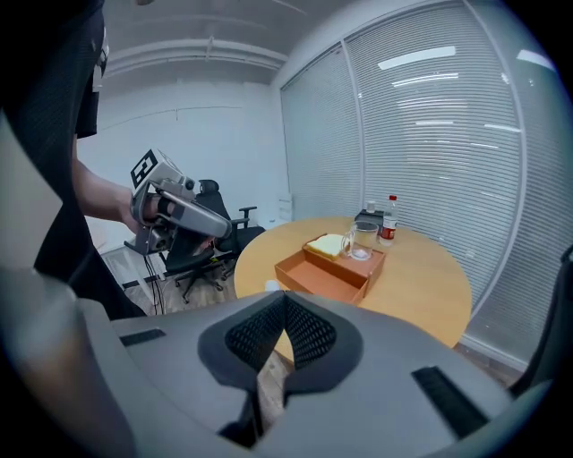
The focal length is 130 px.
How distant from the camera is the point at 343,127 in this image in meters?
0.971

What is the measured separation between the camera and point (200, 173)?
57.65 inches

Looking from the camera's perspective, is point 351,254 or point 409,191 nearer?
point 351,254

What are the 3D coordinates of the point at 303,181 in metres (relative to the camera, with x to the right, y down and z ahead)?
(0.202, -0.565, 1.615)

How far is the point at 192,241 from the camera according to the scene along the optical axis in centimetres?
18.9

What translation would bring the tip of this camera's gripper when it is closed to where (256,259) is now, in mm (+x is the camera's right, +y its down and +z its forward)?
(-121, 84, 436)

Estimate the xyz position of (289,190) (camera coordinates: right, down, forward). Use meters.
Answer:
(0.030, -0.537, 1.934)

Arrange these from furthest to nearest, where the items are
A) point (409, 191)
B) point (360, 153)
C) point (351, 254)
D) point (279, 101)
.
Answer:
1. point (279, 101)
2. point (360, 153)
3. point (409, 191)
4. point (351, 254)

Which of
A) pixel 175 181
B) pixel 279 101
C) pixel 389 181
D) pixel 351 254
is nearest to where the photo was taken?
pixel 175 181

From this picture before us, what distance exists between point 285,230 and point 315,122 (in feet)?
3.983

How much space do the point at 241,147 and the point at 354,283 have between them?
1.953 m

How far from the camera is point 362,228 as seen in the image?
376 millimetres

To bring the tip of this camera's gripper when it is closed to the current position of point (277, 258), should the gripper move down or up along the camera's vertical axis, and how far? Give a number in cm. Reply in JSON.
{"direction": "down", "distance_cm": 7.6}

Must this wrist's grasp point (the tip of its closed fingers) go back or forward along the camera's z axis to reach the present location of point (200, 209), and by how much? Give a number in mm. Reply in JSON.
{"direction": "forward", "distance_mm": 46}

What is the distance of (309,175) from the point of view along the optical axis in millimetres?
1511

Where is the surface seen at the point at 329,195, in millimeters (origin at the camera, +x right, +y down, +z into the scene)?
(432, -321, 1329)

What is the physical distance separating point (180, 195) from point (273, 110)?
2262 millimetres

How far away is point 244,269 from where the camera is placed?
483 mm

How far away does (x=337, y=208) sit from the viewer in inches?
50.43

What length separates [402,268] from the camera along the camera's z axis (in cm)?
39.1

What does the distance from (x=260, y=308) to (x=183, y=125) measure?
2.152m

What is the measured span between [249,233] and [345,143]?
4.471ft

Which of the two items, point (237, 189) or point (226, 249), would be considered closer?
point (226, 249)

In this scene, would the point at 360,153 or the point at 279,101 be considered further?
the point at 279,101

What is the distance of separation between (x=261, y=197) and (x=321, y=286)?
5.769 ft

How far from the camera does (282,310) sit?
9.8 centimetres

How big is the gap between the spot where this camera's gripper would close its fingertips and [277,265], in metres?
0.316
